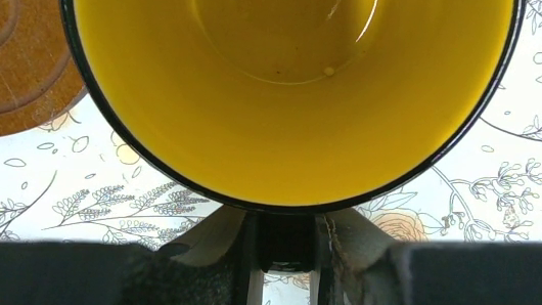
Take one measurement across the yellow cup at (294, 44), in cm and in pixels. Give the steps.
Physical span ~ 8.6 cm
Edges: (71, 44), (512, 44)
Span in the image = 512 - 71 = 441 px
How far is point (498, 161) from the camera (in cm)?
19.8
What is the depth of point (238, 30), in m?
0.150
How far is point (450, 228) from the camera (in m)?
0.205
